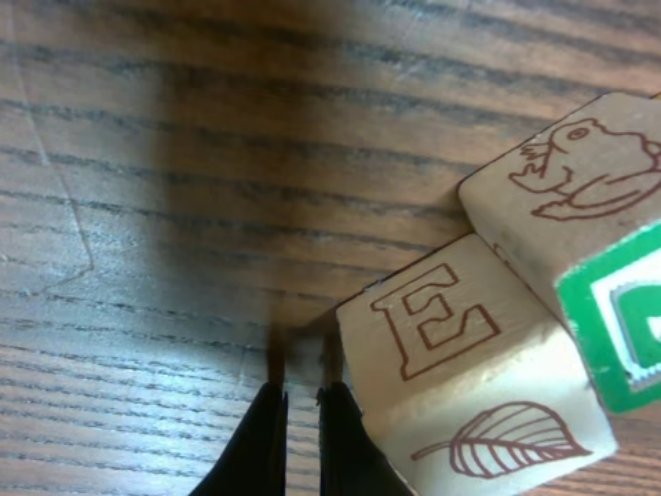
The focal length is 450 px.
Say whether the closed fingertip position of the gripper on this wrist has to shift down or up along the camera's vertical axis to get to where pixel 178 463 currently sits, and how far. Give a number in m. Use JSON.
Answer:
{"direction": "down", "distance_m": 0.019}

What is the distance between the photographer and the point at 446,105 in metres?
0.074

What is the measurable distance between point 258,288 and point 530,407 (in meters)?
0.049

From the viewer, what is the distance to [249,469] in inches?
2.38

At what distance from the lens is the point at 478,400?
65 millimetres

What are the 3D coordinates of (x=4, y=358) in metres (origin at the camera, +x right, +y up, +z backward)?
(-0.066, -0.022, -0.085)

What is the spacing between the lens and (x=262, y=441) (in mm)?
68

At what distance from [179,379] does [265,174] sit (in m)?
0.049

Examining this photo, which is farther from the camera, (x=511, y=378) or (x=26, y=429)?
(x=26, y=429)

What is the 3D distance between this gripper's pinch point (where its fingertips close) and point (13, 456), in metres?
0.068

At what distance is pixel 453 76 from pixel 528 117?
0.016 metres

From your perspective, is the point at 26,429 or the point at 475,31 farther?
the point at 26,429

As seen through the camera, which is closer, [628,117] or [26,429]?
[628,117]

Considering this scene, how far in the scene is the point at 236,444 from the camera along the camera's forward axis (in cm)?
6.7

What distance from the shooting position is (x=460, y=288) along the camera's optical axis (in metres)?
0.076

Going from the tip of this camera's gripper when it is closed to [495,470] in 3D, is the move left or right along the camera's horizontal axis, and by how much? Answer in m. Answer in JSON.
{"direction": "right", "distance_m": 0.034}

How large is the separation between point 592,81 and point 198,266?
74 mm

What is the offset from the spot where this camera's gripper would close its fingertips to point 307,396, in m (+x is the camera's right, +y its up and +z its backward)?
(0.002, 0.000, -0.006)

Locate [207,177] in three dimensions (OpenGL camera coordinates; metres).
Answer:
(-0.021, 0.012, -0.074)

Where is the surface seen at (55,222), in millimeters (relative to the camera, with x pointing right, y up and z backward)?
(-47, 4, -74)

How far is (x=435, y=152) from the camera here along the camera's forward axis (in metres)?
0.078

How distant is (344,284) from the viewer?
0.289 feet

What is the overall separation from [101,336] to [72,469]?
0.042 meters

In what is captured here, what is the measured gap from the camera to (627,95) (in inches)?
2.92
